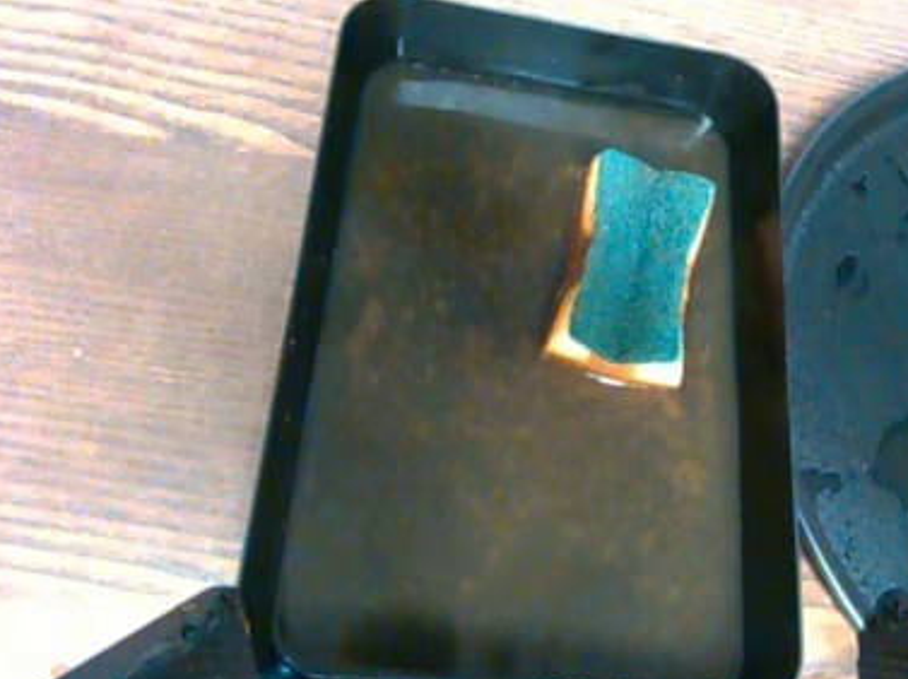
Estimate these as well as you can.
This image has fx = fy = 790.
How wide is the sponge, for grasping purposes (cm)?
Answer:
About 4.8 centimetres across.
The wet small tray at pixel [521, 535] is how far from the camera (cm)?
Answer:
The depth is 29.5 centimetres.
The sponge: how long (cm)?
Answer:
Maybe 9.0 centimetres.
The wet small tray at pixel [521, 535] to the sponge at pixel [617, 326], how far (cm)?
Answer:
It comes to 8.8 centimetres.
